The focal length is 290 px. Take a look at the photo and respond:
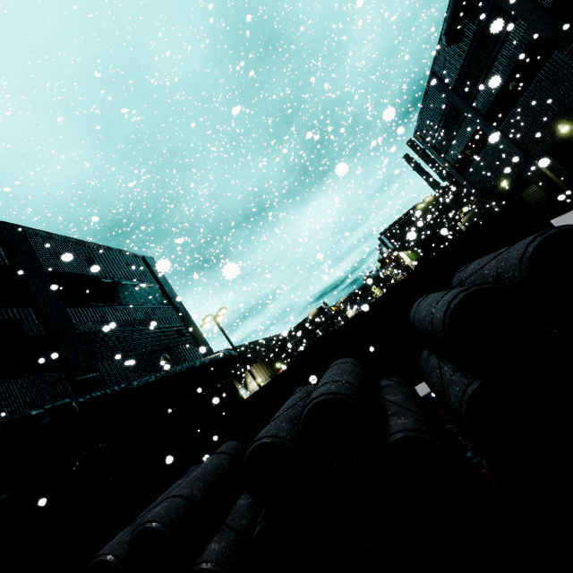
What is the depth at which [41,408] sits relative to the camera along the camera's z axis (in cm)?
733

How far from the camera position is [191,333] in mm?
17828

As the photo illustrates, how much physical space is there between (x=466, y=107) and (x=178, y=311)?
86.4 feet

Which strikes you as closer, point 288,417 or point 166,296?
point 288,417

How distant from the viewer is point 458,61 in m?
20.3

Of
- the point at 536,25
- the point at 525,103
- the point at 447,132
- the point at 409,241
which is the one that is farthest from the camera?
the point at 409,241

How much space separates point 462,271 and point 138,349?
13601 millimetres

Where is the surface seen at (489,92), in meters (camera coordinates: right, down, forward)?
(14.15, -13.52, 19.98)

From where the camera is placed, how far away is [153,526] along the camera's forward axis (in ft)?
11.9

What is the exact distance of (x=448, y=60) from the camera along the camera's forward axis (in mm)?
20938

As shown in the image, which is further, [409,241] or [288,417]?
[409,241]

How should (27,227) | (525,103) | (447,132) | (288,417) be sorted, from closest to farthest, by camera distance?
1. (288,417)
2. (27,227)
3. (525,103)
4. (447,132)

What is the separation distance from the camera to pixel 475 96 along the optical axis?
21141 millimetres

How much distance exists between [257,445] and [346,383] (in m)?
1.29

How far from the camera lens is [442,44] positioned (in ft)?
67.1

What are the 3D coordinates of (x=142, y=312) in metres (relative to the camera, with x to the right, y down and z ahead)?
(-7.83, 1.39, 15.60)

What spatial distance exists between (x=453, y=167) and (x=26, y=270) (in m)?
34.7

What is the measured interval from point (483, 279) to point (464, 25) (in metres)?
23.6

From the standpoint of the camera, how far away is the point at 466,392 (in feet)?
9.35

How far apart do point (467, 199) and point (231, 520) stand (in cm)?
8075

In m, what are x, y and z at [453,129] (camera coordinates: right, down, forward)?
(15.05, -14.17, 25.83)

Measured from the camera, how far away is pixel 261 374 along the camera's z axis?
128ft

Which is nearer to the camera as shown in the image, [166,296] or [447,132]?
[166,296]
